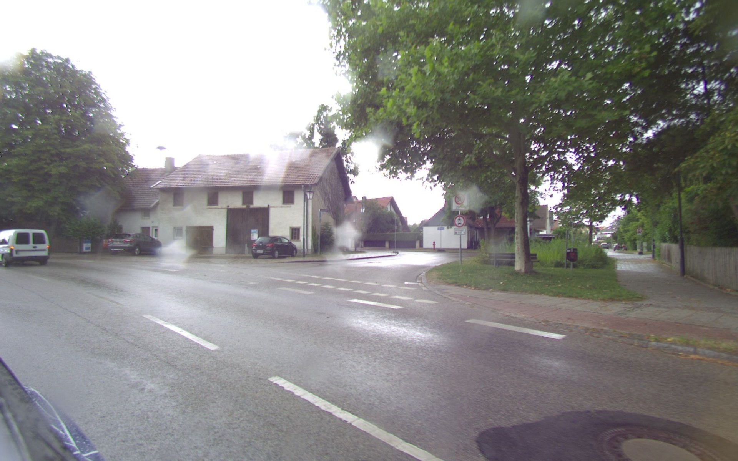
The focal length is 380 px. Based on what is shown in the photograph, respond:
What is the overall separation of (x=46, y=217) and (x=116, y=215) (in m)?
5.67

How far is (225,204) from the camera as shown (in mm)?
30425

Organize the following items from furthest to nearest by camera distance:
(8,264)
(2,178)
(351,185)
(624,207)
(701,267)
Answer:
(351,185) > (2,178) > (8,264) > (624,207) > (701,267)

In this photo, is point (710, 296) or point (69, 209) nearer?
point (710, 296)

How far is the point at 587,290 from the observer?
946 cm

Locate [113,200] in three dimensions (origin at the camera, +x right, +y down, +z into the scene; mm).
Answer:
(-19808, -2216, 30423)

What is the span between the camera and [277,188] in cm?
2952

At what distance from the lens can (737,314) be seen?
6.23 m

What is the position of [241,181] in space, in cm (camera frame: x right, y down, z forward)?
(-959, -360, 3012)

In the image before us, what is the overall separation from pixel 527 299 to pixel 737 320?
3.25 metres

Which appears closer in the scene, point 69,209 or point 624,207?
point 624,207

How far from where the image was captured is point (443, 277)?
1222 cm

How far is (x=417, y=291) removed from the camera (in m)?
9.78

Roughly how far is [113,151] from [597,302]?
31988 millimetres

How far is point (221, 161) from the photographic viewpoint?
35.1m

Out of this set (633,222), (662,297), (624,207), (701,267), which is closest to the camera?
(662,297)

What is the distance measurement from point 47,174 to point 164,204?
771 cm

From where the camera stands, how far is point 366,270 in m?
16.5

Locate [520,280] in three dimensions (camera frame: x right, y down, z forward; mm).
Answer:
(4637, 1469, 11333)

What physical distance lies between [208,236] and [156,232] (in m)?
4.77

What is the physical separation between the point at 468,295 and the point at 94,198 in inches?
1248

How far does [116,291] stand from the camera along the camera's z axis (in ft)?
34.7
